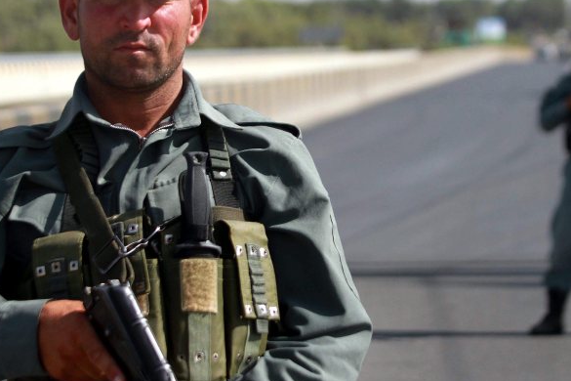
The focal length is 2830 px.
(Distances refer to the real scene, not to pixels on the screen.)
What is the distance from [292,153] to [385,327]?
12.9 meters

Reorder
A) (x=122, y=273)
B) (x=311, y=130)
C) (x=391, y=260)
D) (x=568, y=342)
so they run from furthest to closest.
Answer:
(x=311, y=130), (x=391, y=260), (x=568, y=342), (x=122, y=273)

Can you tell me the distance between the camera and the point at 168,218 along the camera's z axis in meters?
5.08

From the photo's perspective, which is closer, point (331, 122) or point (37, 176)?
point (37, 176)

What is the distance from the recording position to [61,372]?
487cm

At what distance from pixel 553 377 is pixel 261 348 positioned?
33.3ft

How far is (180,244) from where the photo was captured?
16.3 feet

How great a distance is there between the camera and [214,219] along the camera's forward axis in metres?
5.03

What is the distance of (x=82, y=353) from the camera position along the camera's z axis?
4.80 metres

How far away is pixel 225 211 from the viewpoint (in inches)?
199

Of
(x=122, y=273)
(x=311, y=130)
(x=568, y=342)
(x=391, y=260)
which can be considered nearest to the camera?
(x=122, y=273)

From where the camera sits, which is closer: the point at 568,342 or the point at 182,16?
the point at 182,16

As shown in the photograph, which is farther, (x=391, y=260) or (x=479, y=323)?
(x=391, y=260)

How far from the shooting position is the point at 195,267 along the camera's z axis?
494 cm

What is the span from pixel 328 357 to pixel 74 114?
25.5 inches

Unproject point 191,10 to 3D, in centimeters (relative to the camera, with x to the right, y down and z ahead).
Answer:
(-18, -35, 552)

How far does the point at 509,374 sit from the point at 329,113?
54.7m

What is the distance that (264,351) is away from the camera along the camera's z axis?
5159mm

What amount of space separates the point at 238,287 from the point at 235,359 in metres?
0.13

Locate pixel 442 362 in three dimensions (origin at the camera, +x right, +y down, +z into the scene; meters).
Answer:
(0.89, 0.97, 15.99)

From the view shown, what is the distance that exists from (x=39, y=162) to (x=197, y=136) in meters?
0.31

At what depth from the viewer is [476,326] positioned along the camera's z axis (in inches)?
714

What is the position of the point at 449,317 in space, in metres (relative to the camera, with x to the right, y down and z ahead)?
(1.09, 0.85, 18.76)
